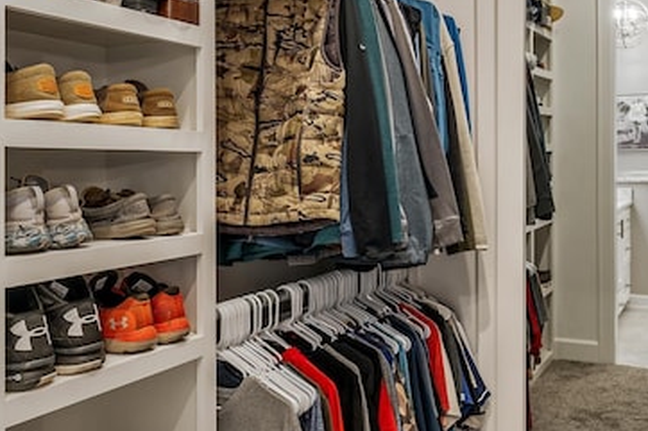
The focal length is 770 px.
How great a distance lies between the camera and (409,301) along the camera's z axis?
258 centimetres

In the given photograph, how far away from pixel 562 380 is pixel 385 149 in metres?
1.29

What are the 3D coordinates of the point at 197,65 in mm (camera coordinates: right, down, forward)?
(-281, -336, 1714)

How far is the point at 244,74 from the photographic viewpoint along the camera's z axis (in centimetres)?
188

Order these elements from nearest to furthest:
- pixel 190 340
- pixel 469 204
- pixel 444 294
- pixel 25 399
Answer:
pixel 25 399
pixel 190 340
pixel 469 204
pixel 444 294

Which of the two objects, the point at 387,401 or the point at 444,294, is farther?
the point at 444,294

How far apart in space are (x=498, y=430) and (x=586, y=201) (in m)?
0.84

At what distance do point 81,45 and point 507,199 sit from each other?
1.47 meters

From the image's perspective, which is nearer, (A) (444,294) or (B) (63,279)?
(B) (63,279)

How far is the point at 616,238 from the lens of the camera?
8.14 ft

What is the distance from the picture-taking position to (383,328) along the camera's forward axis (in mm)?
2268

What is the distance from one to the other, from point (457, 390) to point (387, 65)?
110 centimetres

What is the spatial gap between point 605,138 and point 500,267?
1.84 ft

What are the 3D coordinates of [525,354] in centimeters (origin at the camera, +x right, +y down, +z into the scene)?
(68, 47, 261)

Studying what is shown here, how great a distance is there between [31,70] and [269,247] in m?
0.72

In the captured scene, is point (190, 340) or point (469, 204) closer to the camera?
point (190, 340)

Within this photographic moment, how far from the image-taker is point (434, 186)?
6.54 feet

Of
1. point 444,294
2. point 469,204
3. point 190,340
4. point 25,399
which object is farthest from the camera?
point 444,294

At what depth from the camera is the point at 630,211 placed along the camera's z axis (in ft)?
8.02

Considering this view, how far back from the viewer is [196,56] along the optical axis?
171 cm

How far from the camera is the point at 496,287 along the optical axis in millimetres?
2646

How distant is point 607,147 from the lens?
7.98ft

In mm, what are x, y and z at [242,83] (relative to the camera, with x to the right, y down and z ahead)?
(-199, -326, 1883)
